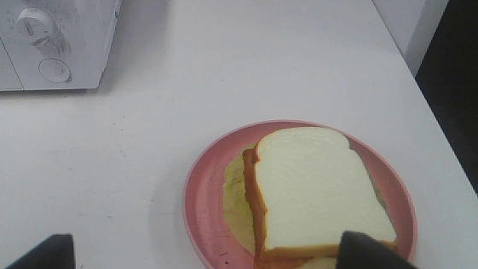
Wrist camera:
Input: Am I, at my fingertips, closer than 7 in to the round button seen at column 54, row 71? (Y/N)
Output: N
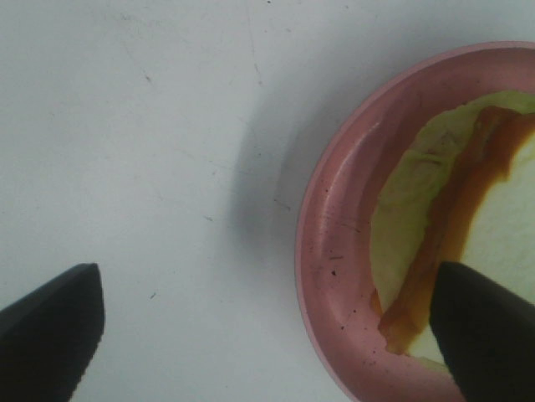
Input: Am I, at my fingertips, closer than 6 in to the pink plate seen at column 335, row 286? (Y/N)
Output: Y
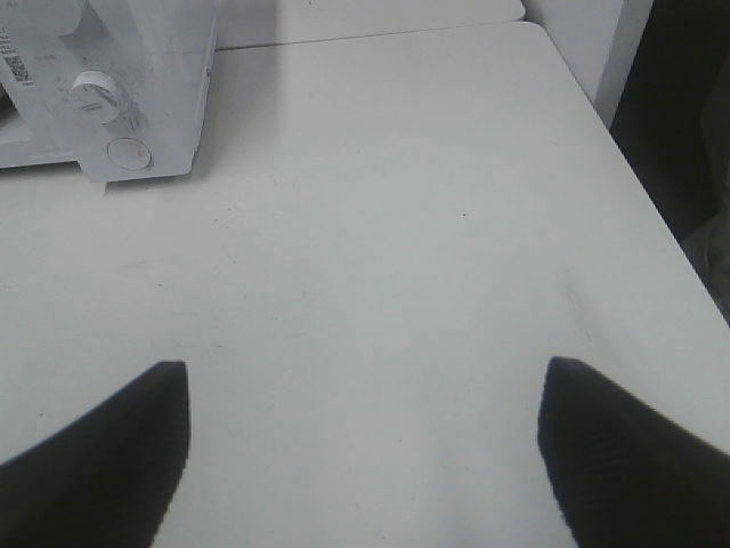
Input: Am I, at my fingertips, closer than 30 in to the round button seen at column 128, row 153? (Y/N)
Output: Y
